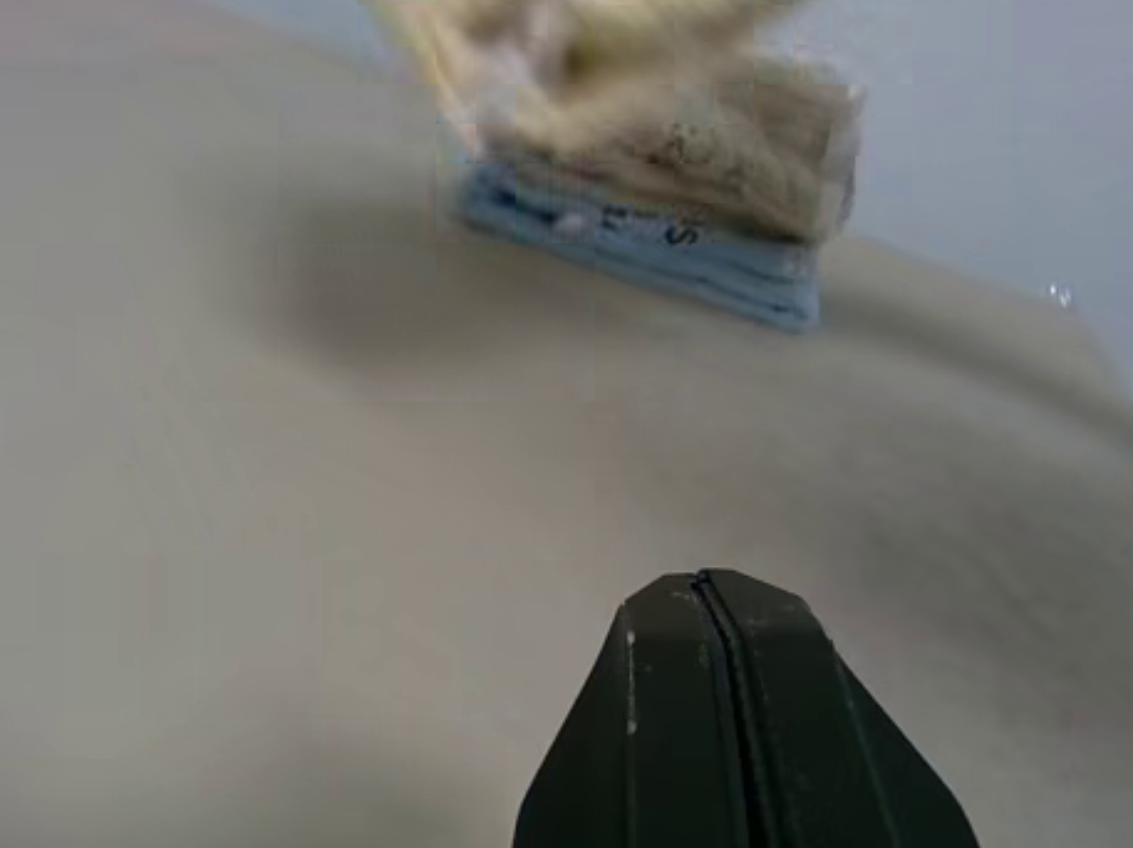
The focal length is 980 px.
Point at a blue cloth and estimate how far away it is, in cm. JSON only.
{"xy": [757, 278], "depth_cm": 40.4}
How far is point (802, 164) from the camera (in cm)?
37.7
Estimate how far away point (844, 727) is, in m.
0.068
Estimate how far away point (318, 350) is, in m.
0.269
